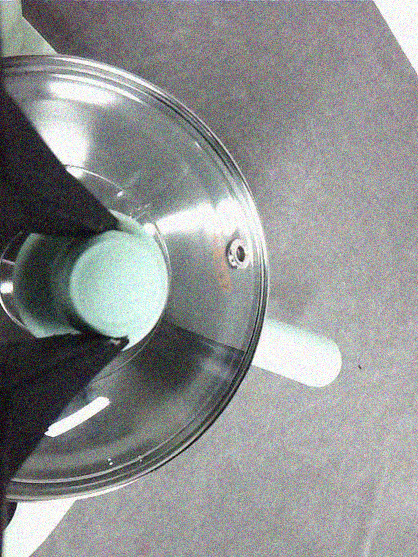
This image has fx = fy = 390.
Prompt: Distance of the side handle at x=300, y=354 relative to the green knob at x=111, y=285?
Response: 0.145 meters or so.

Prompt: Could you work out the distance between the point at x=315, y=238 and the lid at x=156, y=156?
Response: Estimated: 0.243 meters.

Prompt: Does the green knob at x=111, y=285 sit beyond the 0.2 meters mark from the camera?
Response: No.

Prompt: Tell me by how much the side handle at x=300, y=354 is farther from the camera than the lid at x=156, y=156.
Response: Close to 0.055 meters.

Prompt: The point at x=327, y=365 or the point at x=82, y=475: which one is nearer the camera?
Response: I'd say the point at x=82, y=475.

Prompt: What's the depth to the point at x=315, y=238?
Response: The depth is 0.376 meters.

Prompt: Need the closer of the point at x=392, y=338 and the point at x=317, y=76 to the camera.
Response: It looks like the point at x=317, y=76 is nearer.

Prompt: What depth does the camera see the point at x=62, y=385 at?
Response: I'd say 0.083 meters.

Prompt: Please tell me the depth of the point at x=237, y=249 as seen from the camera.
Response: The point at x=237, y=249 sits about 0.179 meters away.

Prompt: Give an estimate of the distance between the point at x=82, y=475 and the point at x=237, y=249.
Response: That's roughly 0.112 meters.

